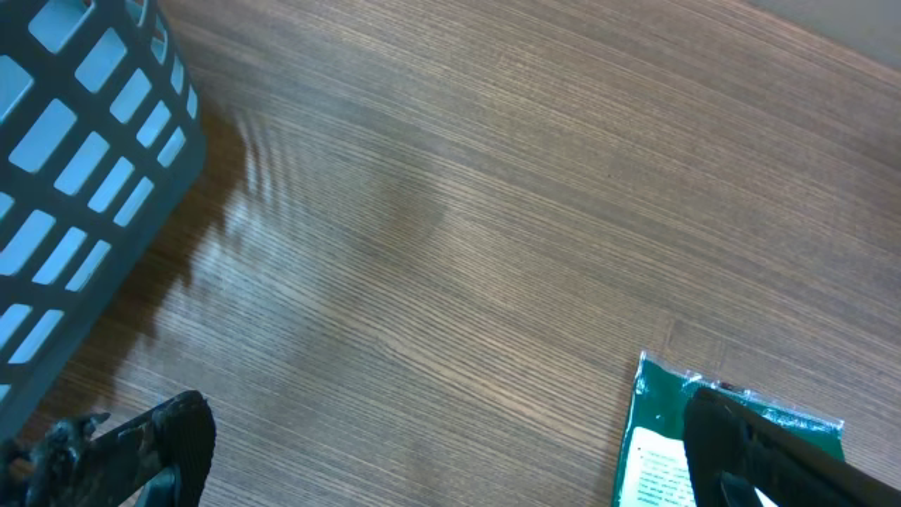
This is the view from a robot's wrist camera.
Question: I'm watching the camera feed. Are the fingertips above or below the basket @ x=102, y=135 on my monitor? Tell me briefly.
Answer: The fingertips appear below the basket @ x=102, y=135 in the picture.

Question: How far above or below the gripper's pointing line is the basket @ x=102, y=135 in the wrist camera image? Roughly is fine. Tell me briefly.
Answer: Looks like 34 mm up.

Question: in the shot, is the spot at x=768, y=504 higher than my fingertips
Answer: No.

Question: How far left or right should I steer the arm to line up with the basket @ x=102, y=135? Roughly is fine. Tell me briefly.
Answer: 143 mm to the left, approximately.

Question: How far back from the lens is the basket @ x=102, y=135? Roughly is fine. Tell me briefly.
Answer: It's roughly 186 mm from the lens.

